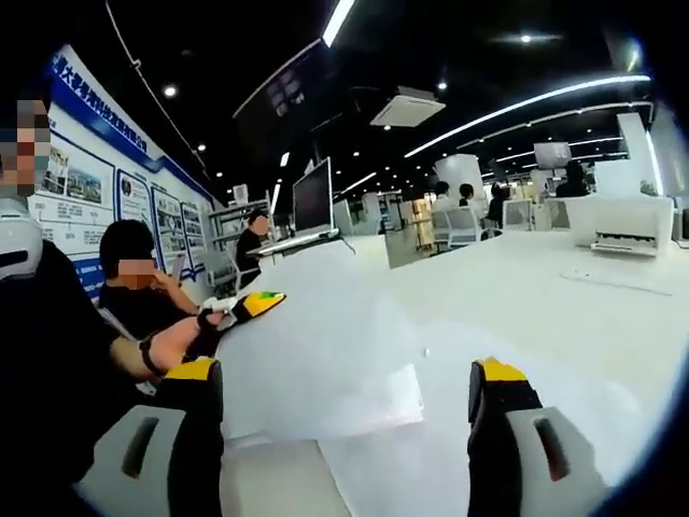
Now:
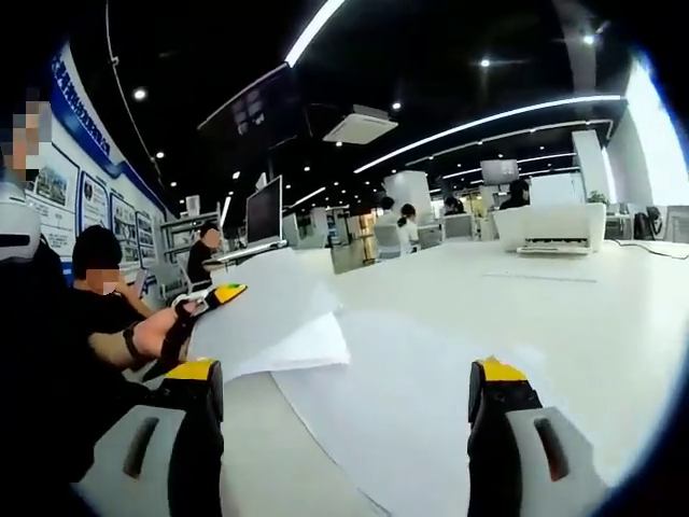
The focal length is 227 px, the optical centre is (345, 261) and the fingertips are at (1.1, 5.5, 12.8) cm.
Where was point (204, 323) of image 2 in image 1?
[231, 340]
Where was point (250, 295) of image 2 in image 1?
[289, 307]
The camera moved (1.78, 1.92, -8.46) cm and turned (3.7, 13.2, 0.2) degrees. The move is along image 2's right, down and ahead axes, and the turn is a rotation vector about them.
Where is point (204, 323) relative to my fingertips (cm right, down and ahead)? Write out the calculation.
Match in image 1: (231, 340)
Lens distortion: too large to triangulate
Depth ≈ 27.7 cm
Right of the camera ≈ -20.6 cm
Down from the camera ≈ 9.0 cm
From the fingertips = (right, down, depth) - fingertips = (-20.6, 9.0, 27.7) - (1.1, 5.5, 12.8) = (-21.7, 3.5, 14.9) cm
Between the fingers? no
